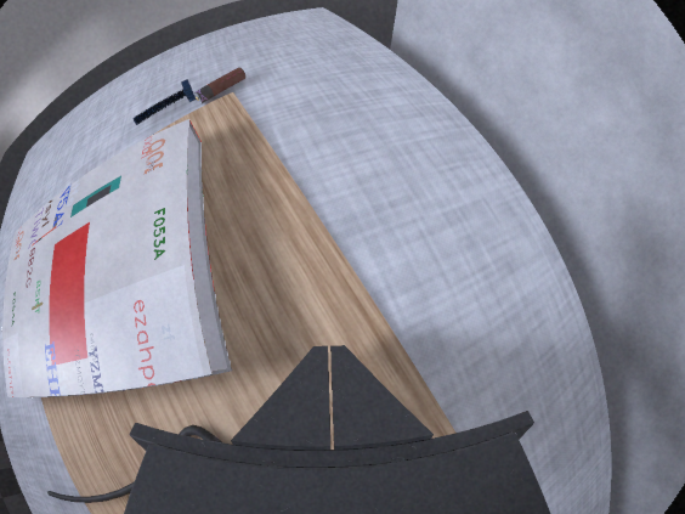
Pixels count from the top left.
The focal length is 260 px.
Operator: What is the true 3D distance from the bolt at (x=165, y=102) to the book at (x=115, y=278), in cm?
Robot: 17.9 centimeters
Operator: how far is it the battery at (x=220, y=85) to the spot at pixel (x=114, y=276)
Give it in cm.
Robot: 18.6 centimeters
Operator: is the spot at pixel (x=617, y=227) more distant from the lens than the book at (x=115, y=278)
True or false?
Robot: true
